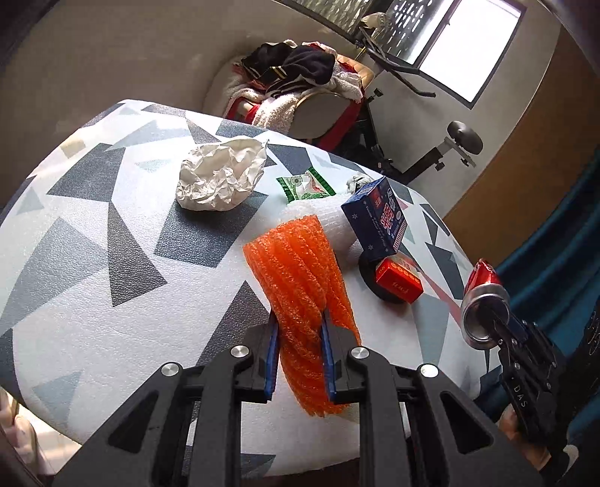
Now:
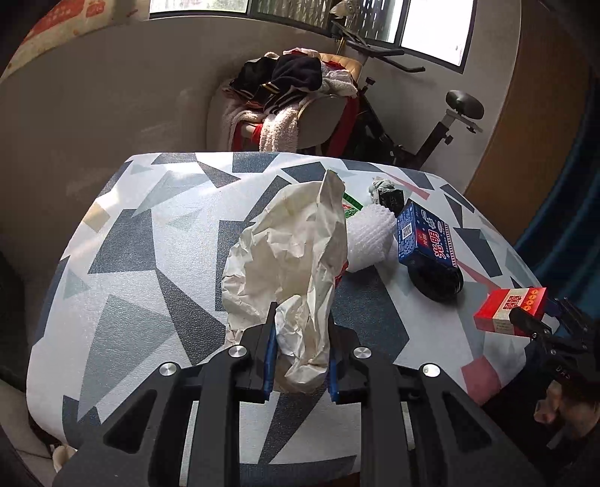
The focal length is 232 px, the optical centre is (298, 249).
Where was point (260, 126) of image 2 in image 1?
[257, 106]
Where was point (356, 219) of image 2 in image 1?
[324, 200]
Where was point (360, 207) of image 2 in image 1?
[333, 193]
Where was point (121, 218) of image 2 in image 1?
[95, 150]
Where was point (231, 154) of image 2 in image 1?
[220, 120]
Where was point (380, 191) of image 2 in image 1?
[357, 185]
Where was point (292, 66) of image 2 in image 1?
[306, 57]
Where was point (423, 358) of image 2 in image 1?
hidden
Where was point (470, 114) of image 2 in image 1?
[468, 147]
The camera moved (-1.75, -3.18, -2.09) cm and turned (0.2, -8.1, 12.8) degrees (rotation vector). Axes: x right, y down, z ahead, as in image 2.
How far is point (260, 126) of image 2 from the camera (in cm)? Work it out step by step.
In image 1: (257, 106)
Lens distortion: too large to triangulate
Depth: about 81.4 cm
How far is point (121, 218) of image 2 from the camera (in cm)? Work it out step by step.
In image 1: (95, 150)
Lens distortion: too large to triangulate
Depth: about 28.8 cm
